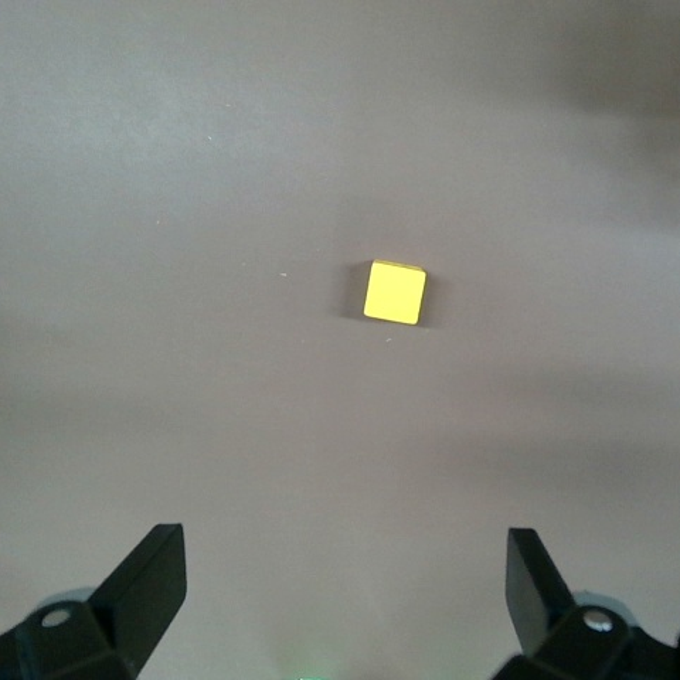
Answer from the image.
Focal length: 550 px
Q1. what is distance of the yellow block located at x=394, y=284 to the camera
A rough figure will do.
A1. 50cm.

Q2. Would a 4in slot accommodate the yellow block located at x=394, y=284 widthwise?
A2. Yes.

